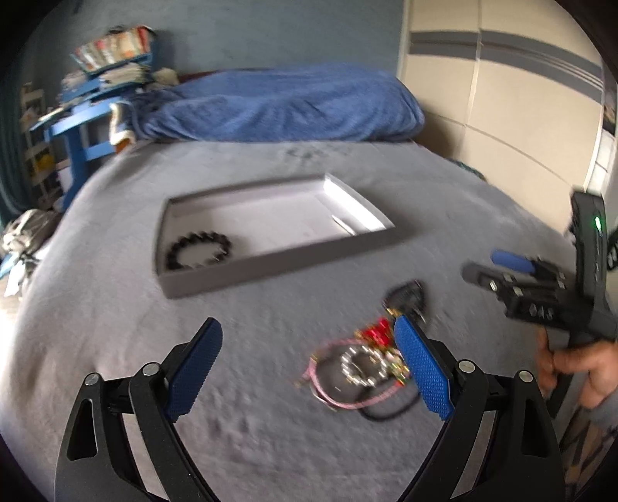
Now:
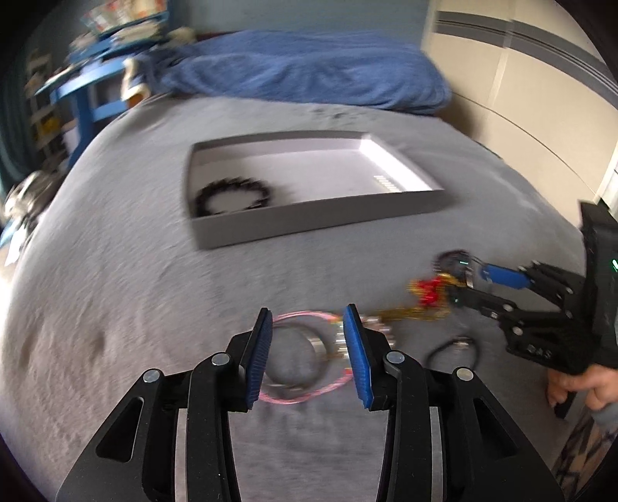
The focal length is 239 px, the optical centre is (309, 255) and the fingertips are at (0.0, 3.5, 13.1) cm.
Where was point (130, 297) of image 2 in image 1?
[115, 337]
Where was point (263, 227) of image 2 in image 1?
[222, 277]
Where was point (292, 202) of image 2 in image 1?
[250, 252]
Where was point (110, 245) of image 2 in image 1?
[99, 293]
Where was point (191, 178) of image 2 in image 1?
[164, 232]
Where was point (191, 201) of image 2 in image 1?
[163, 255]
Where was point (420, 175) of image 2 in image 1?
[376, 214]
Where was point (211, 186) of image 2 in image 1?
[182, 239]
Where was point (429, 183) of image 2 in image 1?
[383, 221]
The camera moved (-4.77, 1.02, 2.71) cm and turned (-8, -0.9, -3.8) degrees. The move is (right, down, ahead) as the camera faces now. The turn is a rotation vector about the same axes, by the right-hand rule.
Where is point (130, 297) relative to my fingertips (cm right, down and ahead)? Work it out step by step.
Same point in image 1: (115, 337)
Lens distortion: too large to triangulate
Depth ~ 15.5 cm
Right of the camera ~ -14.9 cm
Down from the camera ~ 3.5 cm
From the fingertips = (right, down, depth) - fingertips = (-14.9, 3.5, 15.5) - (0.0, 3.5, 13.1) = (-14.9, 0.0, 2.4) cm
Is that point where the fingertips would close? no
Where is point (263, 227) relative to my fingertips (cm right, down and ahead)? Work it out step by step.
Same point in image 1: (222, 277)
Lens distortion: too large to triangulate
Depth ~ 20.6 cm
Right of the camera = (x - centre x) * depth / focal length = (263 - 309) * 20.6 / 239 = -4.0 cm
Down from the camera = (y - centre y) * depth / focal length = (227 - 255) * 20.6 / 239 = -2.4 cm
From the fingertips = (right, down, depth) - fingertips = (-4.0, -2.4, 20.6) - (0.0, 3.5, 13.1) = (-4.0, -5.9, 7.5) cm
Is that point where the fingertips would close? no
